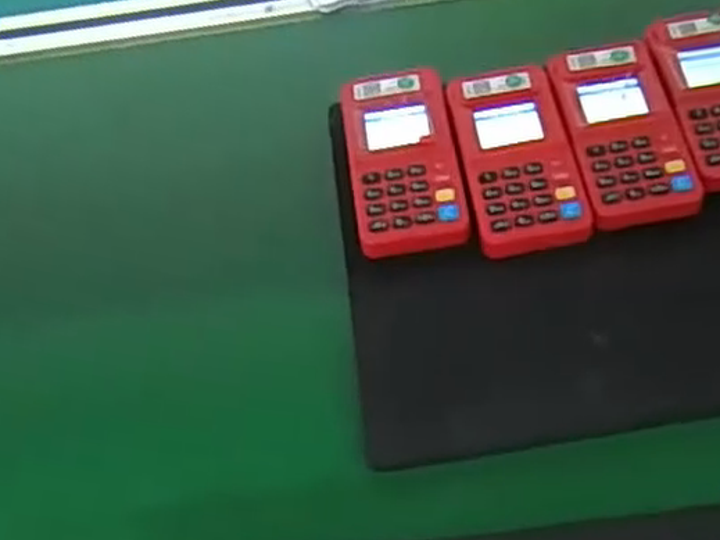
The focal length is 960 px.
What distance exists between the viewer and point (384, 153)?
0.544 m

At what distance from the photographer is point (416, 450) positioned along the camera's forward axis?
1.547 ft

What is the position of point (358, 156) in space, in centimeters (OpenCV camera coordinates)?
(-0.1, -6.5, 54.5)

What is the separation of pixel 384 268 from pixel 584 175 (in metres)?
0.121

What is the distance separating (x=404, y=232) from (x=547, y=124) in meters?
0.106

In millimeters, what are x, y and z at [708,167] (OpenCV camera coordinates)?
(190, -56, 512)

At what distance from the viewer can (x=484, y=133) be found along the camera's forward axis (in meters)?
0.541

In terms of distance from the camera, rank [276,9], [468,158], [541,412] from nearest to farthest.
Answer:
[541,412], [468,158], [276,9]

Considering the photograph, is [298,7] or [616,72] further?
[298,7]

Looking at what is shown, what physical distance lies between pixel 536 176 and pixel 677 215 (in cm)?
7.9

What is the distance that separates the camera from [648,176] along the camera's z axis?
1.684 ft

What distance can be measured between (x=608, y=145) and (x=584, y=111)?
27 millimetres

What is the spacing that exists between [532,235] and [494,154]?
0.183 ft

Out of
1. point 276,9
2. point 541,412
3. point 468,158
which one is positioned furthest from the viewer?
point 276,9

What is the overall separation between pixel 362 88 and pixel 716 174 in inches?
8.18

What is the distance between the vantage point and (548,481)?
478 mm

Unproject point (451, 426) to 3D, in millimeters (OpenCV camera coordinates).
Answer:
(46, 78, 475)

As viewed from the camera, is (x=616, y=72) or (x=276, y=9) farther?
(x=276, y=9)

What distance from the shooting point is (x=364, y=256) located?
20.58 inches

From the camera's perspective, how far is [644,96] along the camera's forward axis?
0.541m

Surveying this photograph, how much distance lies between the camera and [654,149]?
1.714 ft

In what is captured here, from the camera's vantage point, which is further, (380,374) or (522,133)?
(522,133)

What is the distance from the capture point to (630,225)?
1.666 feet
